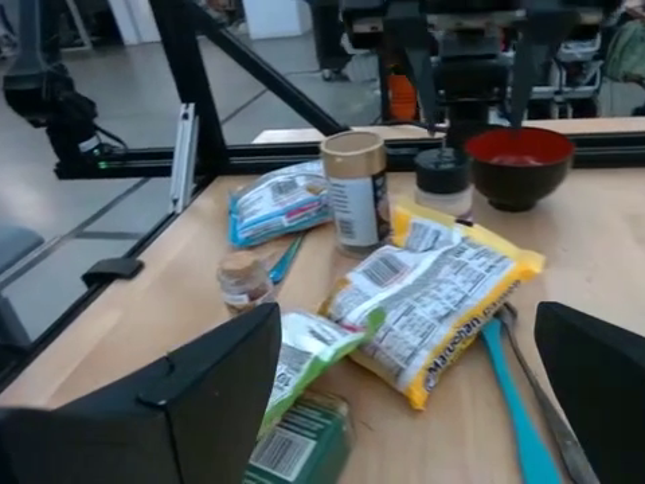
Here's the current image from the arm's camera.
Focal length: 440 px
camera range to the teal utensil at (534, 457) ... 244 mm
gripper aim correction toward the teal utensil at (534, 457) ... 85 mm to the right, then 143 mm down
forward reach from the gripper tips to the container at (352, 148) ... 299 mm
